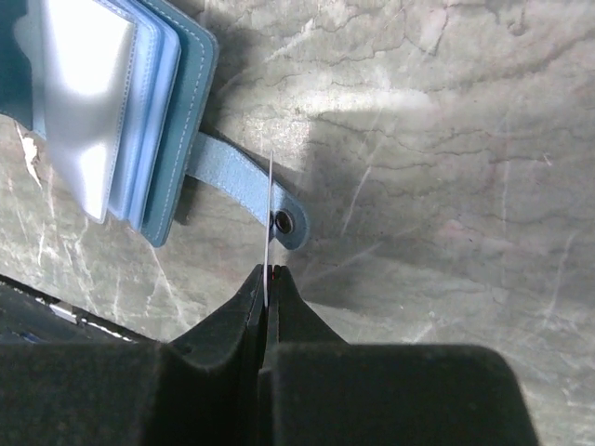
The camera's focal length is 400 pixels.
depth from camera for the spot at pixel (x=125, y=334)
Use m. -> 0.283 m
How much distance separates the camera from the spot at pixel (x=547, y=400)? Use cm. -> 15.7 cm
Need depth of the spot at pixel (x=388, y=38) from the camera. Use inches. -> 4.6 in
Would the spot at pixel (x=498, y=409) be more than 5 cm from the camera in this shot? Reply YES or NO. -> NO
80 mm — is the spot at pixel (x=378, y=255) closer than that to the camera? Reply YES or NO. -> NO
